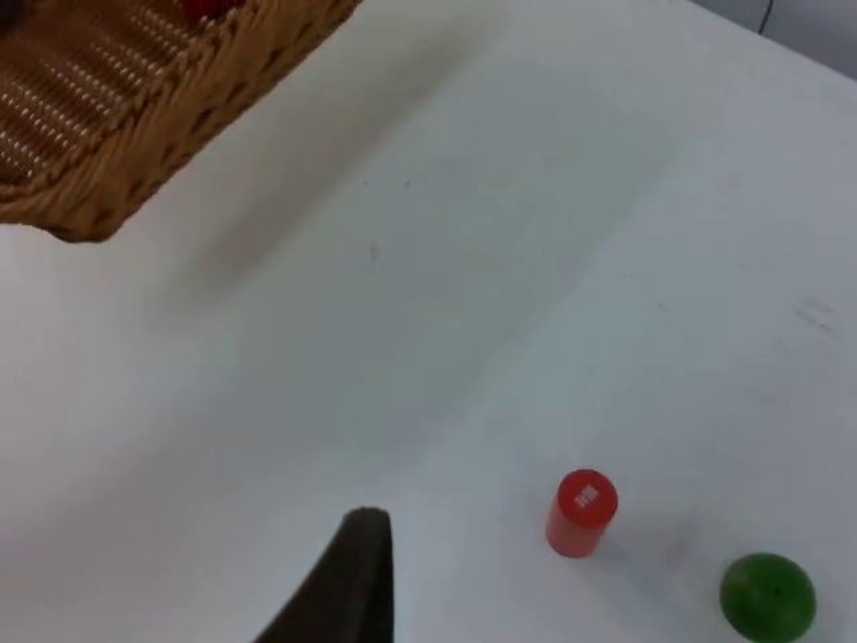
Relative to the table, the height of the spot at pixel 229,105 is 13.8 centimeters.
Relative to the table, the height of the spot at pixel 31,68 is 12.8 centimeters.
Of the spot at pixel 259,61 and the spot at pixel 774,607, the spot at pixel 774,607 is lower.
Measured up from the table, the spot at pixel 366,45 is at 0.0 centimeters.
